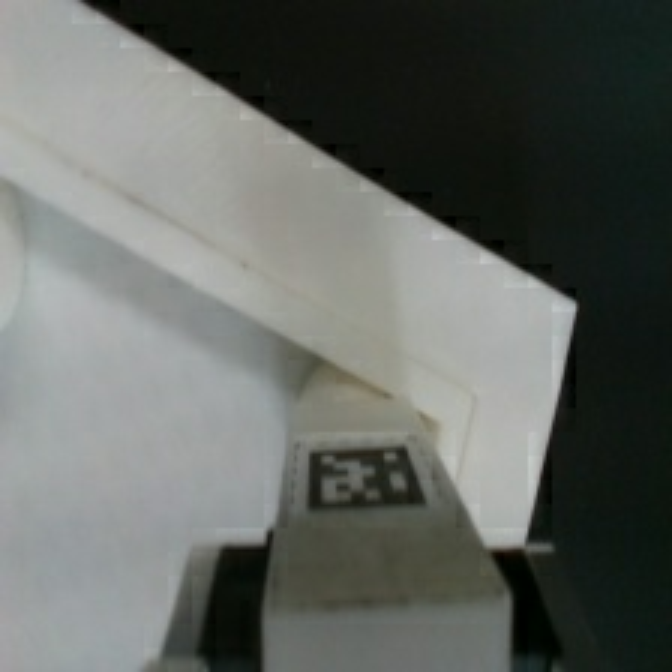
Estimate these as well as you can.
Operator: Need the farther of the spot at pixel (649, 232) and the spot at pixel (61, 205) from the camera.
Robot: The spot at pixel (649, 232).
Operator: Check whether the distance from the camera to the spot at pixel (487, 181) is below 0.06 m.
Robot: Nope.
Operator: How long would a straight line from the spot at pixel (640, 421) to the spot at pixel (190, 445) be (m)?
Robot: 0.14 m.
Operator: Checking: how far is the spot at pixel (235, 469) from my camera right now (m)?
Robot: 0.15 m.
